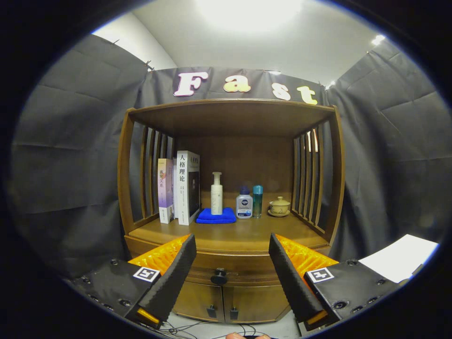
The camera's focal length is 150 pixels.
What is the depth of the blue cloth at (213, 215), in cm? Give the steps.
Real size ≈ 12.1 cm
Edge pixels: (198, 215), (234, 215)
Apparent size = 234 − 198 = 36 px
Depth = focal length × real size ÷ apparent size = 150 × 12.1 ÷ 36 = 50.4 cm
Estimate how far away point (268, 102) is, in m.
0.318
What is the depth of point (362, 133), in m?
0.753
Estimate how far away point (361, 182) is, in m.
0.746
